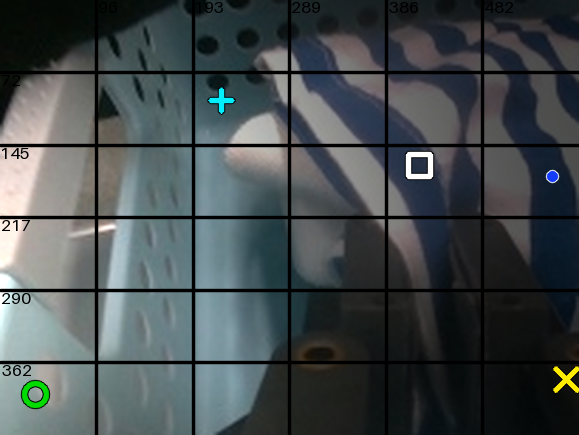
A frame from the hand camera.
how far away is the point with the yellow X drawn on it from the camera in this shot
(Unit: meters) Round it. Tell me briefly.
Looks like 0.06 m.
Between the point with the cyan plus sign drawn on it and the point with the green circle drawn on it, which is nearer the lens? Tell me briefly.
Looks like the point with the green circle drawn on it.
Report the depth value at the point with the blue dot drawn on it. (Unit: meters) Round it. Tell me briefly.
The point with the blue dot drawn on it sits about 0.11 m away.
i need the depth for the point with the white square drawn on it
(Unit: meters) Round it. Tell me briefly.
Somewhere near 0.10 m.
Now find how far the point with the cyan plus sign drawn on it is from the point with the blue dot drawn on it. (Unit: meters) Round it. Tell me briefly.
I'd say 0.16 m.
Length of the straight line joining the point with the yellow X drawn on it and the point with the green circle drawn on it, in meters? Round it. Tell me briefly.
roughly 0.08 m
